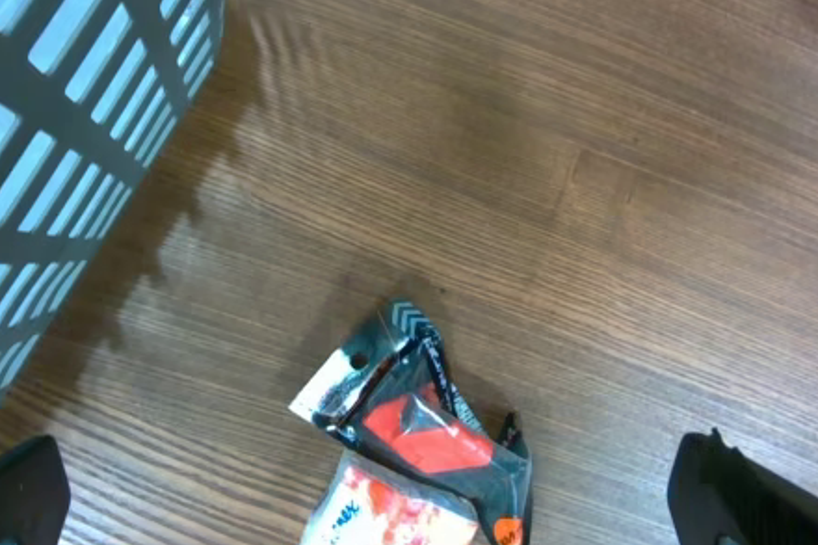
Does the grey slatted basket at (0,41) appear on the right-hand side relative to the gripper?
Options: Yes | No
Answer: No
Up or down relative to the camera picture to get the arm pointing at the grey slatted basket?
Options: up | down
Answer: up
distance from camera to the grey slatted basket?
Options: 21 mm | 36 mm | 107 mm | 62 mm
Answer: 107 mm
